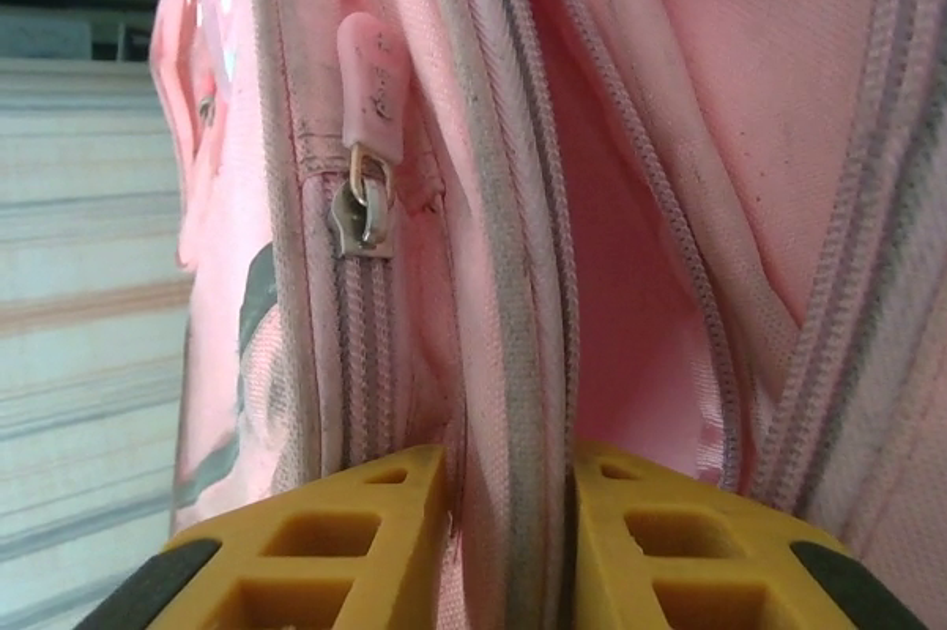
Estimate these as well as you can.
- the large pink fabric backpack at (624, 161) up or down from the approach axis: up
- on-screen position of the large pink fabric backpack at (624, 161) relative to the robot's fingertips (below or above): above
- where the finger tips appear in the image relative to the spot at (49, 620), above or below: above
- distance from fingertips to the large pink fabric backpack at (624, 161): 0.054 metres
